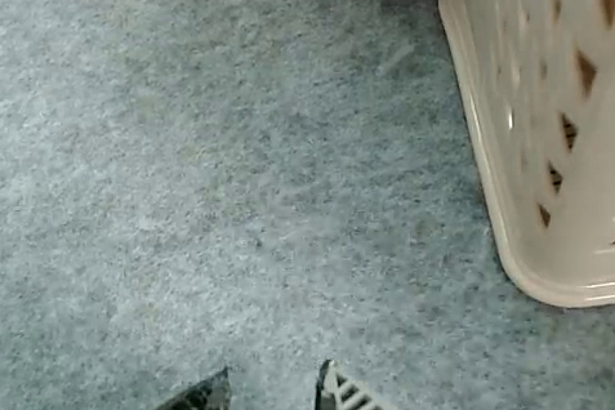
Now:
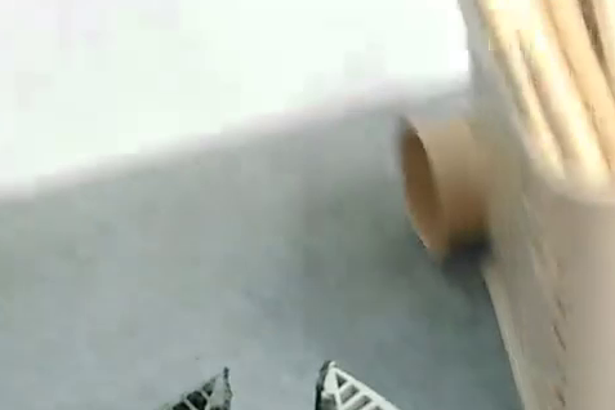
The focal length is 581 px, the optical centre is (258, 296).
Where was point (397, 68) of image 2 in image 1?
out of view
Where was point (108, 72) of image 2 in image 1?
out of view
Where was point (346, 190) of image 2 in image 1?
out of view
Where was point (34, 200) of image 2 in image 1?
out of view
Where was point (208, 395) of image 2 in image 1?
on the gripper
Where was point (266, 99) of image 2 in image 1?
out of view
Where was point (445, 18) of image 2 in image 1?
out of view
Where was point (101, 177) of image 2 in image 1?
out of view
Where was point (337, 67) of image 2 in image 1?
out of view
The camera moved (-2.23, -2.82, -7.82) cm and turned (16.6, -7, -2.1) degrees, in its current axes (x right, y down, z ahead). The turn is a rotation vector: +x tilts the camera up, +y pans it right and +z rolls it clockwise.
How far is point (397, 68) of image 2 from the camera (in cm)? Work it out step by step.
Same point in image 1: out of view, so can't triangulate
Depth by eye ≈ 45.4 cm
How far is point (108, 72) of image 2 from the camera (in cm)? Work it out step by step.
Same point in image 1: out of view, so can't triangulate
Depth by eye ≈ 47.4 cm
